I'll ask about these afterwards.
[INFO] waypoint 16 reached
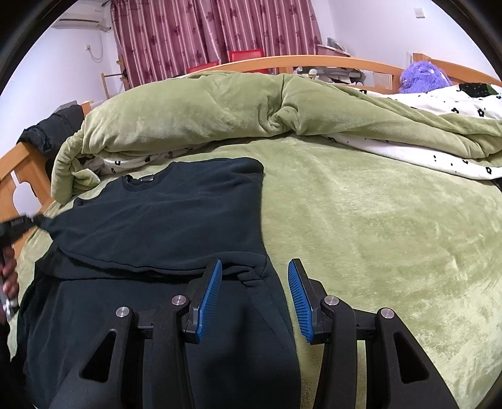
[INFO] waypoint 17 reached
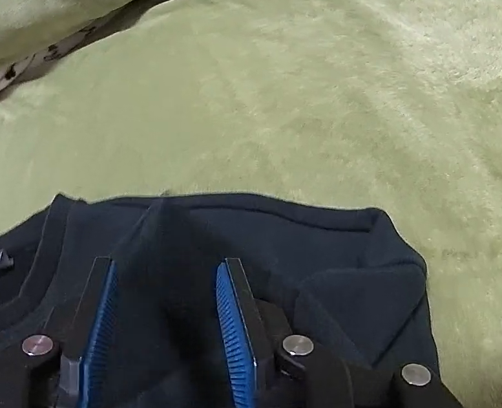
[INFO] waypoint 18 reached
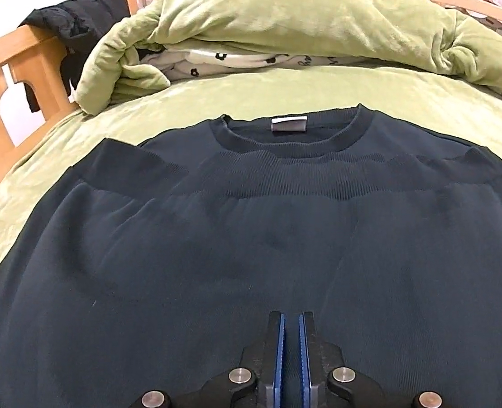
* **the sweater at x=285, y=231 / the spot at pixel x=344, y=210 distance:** 38 millimetres
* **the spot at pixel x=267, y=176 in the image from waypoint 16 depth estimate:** 340 millimetres
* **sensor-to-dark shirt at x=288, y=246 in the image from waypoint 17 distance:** 203 millimetres
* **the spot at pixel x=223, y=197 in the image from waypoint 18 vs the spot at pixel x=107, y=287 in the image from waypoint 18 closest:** the spot at pixel x=107, y=287 in the image from waypoint 18
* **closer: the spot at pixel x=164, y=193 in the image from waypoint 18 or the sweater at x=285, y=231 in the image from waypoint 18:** the sweater at x=285, y=231 in the image from waypoint 18
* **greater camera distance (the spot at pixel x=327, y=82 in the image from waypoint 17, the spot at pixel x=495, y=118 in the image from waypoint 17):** the spot at pixel x=327, y=82 in the image from waypoint 17
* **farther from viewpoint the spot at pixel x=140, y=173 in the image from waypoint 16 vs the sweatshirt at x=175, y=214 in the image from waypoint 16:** the spot at pixel x=140, y=173 in the image from waypoint 16
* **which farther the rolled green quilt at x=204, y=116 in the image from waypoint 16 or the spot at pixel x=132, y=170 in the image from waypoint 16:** the spot at pixel x=132, y=170 in the image from waypoint 16
